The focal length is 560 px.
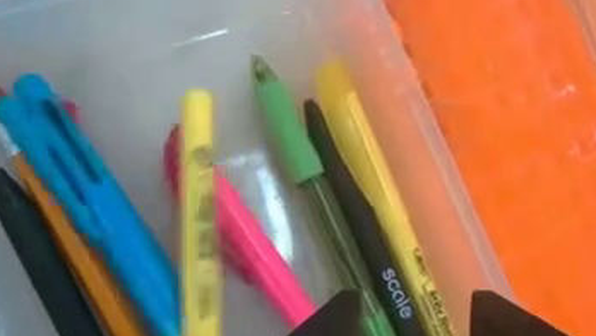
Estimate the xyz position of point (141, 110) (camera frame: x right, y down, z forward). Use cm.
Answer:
(-4.8, -1.7, 18.1)

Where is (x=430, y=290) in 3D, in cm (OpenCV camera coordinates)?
(4.6, 4.2, 18.6)

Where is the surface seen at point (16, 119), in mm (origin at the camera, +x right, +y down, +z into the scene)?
(-71, -12, 153)

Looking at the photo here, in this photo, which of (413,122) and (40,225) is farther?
(413,122)

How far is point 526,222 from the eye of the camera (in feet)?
0.730

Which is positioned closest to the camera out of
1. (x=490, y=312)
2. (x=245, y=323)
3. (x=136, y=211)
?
(x=490, y=312)

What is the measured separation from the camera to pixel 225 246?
17.5cm

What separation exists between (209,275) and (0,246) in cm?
7.5

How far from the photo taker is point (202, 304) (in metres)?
0.125

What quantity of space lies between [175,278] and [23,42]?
0.239 feet

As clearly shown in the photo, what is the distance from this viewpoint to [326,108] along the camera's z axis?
0.632 feet

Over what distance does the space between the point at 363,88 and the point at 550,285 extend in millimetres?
116

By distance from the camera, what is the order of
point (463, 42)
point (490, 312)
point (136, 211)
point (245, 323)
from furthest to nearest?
point (463, 42) → point (245, 323) → point (136, 211) → point (490, 312)

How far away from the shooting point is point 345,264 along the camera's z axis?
0.184 metres

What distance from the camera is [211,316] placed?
124 millimetres

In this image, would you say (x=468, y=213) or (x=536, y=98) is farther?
(x=536, y=98)

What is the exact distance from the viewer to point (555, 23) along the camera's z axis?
9.66 inches

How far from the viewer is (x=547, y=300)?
0.218 metres

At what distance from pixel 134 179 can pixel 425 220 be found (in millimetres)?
96

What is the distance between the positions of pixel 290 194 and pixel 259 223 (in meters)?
0.014

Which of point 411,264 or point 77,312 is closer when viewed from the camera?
point 77,312

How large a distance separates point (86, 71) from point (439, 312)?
0.135 metres

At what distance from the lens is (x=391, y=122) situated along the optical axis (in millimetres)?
191
